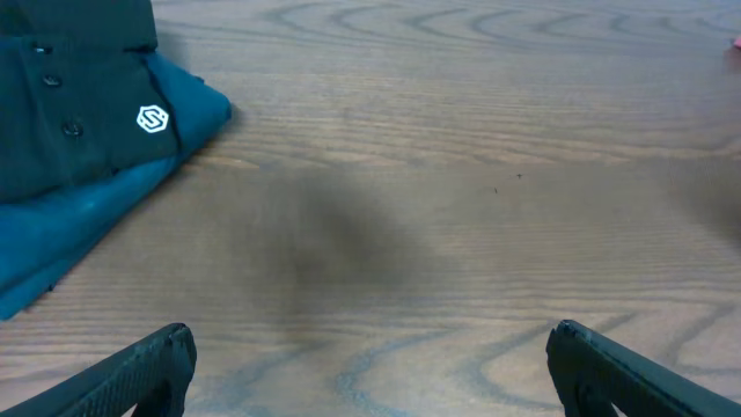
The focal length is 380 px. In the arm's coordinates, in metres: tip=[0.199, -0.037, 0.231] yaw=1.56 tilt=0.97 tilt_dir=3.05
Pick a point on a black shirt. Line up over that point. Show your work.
Black shirt: pixel (86, 114)
Going straight down, the gripper lands at: (334, 394)
Error right in the image ≈ -0.205 m
Error up in the image ≈ 0.186 m
Image right, in the arm's axes = (cos(yaw), sin(yaw)) = (cos(1.56), sin(1.56)) = (0.011, 1.000)
Image up, in the arm's axes = (-sin(yaw), cos(yaw)) = (-1.000, 0.011)
Move = error right × image right + error up × image up = -0.205 × (0.011, 1.000) + 0.186 × (-1.000, 0.011) = (-0.188, -0.203) m
New position = tip + move = (0.199, -0.037) + (-0.188, -0.203) = (0.011, -0.240) m
Distance to move = √((-0.188)² + (-0.203)²) = 0.277 m
Lined up already (within 0.02 m)? 0.277 ≥ 0.02, so no
